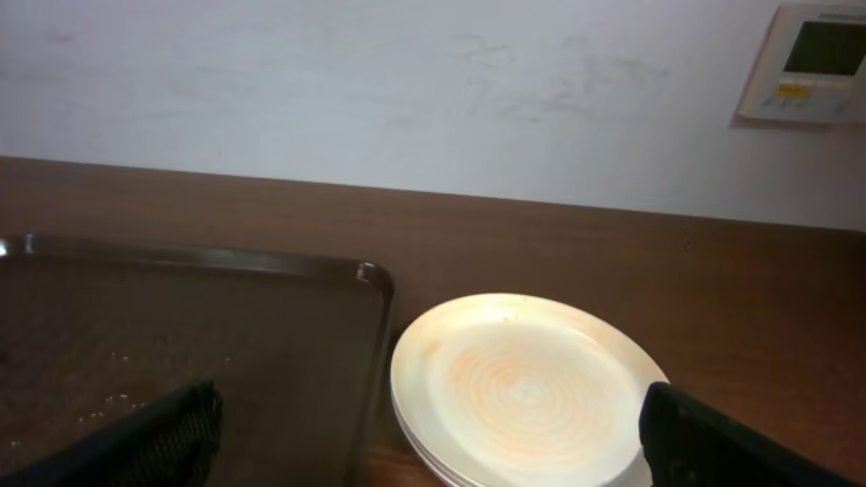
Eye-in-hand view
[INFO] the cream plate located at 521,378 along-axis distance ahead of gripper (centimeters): 18.4
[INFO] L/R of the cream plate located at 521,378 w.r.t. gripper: right
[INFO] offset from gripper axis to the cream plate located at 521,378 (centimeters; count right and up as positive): (6.8, -15.7)
